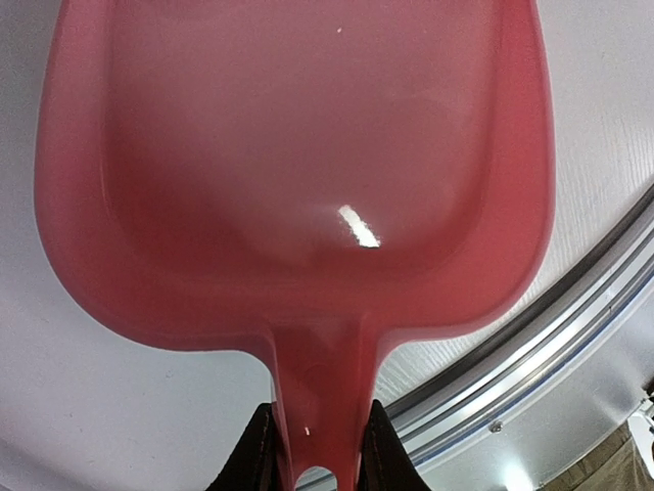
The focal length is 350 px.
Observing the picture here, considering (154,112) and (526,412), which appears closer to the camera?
(154,112)

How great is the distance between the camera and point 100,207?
101mm

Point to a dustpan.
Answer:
(450, 276)

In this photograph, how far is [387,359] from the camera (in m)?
0.171

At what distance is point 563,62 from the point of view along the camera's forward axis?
11.2 centimetres

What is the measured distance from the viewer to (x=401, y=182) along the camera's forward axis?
0.365 feet

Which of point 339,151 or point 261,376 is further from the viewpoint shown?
point 261,376

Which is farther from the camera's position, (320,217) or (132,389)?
(132,389)

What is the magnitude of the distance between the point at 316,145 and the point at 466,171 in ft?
0.174

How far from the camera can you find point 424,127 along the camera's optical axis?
107 mm

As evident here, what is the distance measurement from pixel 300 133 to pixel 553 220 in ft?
0.436

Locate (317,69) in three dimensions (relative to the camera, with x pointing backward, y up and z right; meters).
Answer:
(-0.098, 0.052, 0.000)

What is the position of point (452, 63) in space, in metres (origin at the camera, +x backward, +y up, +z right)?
(-0.101, 0.059, 0.045)

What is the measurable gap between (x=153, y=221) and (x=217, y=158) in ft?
0.097

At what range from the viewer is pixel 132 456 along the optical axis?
0.183 m

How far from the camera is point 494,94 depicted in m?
0.106

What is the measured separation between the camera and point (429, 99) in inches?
4.10

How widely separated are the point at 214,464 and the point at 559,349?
250 mm
